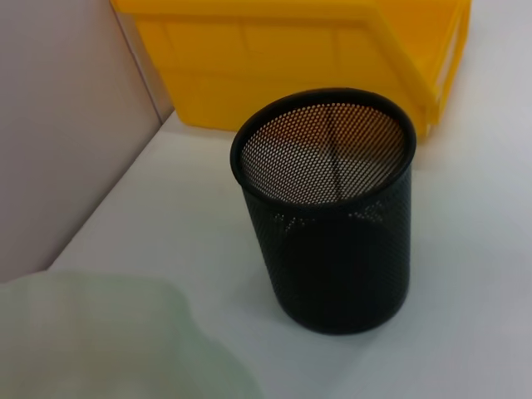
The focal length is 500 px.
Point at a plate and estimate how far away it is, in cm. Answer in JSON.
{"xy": [109, 341], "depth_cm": 26.2}
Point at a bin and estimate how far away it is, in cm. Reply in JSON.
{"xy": [291, 58], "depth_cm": 32.6}
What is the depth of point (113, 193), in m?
0.393
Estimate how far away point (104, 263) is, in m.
0.344
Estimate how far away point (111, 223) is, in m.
0.370
